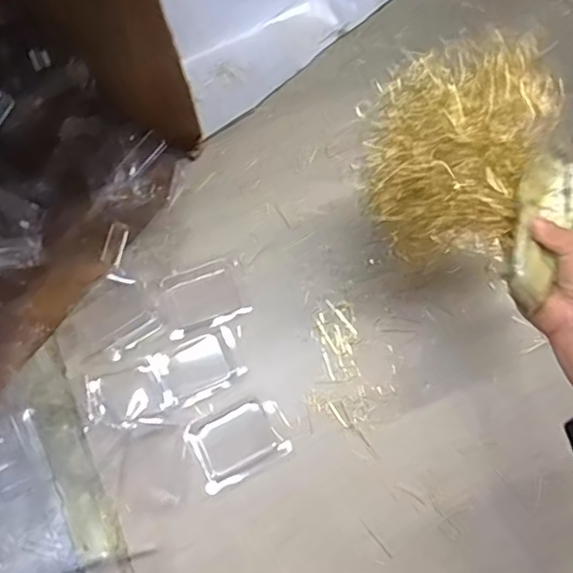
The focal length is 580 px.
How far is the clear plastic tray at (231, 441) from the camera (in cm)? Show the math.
Edges: (192, 453), (280, 413)
Physical size ~ 9.4 cm
Size in pixels = sqrt((280 - 192)**2 + (453 - 413)**2) = 97 px
Depth = focal length * physical size / size in pixels = 580 * 9.4 / 97 = 56.2 cm
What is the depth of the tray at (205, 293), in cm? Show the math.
Edges: (161, 317), (242, 287)
Physical size ~ 9.1 cm
Size in pixels = sqrt((242 - 161)**2 + (317 - 287)**2) = 86 px
Depth = focal length * physical size / size in pixels = 580 * 9.1 / 86 = 61.4 cm
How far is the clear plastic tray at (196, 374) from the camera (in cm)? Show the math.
Edges: (158, 404), (244, 368)
Physical size ~ 9.4 cm
Size in pixels = sqrt((244 - 158)**2 + (404 - 368)**2) = 93 px
Depth = focal length * physical size / size in pixels = 580 * 9.4 / 93 = 58.6 cm
